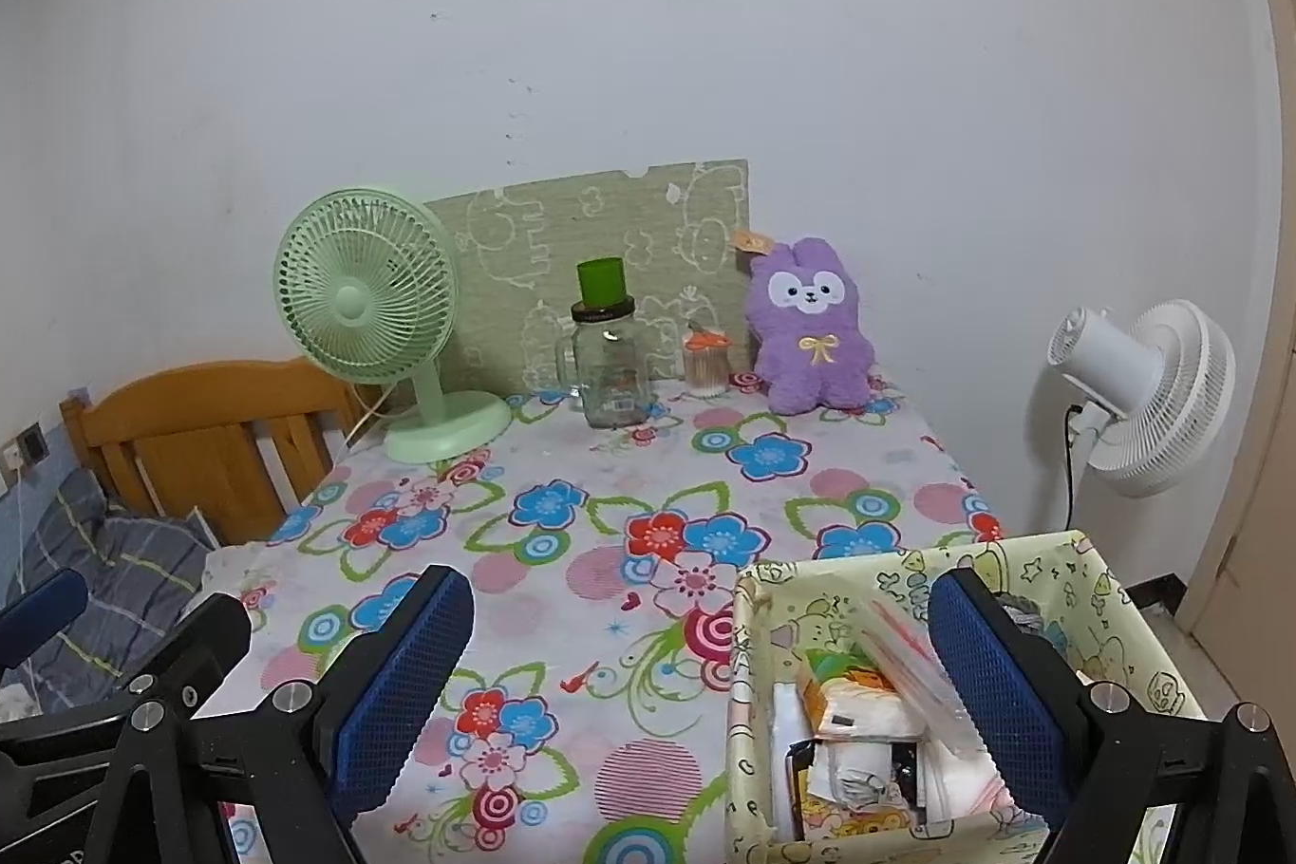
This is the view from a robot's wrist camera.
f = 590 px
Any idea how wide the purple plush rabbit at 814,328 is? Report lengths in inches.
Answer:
It's about 4.8in across.
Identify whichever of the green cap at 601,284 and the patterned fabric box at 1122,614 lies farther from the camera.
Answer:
The green cap is the more distant one.
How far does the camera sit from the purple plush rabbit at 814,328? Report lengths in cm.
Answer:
Roughly 65.0cm from the viewpoint.
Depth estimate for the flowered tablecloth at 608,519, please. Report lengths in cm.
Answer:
Roughly 50.5cm from the viewpoint.
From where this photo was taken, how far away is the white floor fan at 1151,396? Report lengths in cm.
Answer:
Approximately 60.5cm.
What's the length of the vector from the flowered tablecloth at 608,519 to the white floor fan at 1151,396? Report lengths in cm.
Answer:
Just about 69.5cm.
